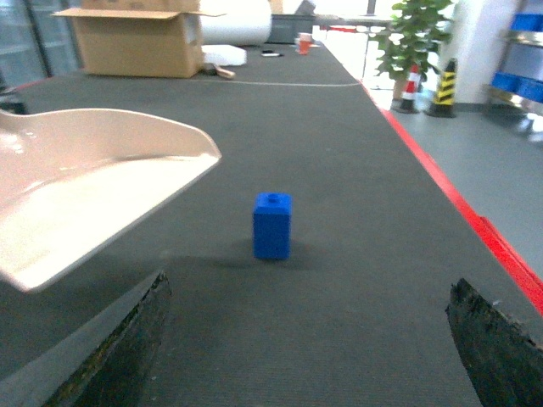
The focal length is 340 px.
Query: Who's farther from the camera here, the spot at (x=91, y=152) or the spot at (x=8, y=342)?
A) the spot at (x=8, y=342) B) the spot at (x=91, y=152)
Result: B
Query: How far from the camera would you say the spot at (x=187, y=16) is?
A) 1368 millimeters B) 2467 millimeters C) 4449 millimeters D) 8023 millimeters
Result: A
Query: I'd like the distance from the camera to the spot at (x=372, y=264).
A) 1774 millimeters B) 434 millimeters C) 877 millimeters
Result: B
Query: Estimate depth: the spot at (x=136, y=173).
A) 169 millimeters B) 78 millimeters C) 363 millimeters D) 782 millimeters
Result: C
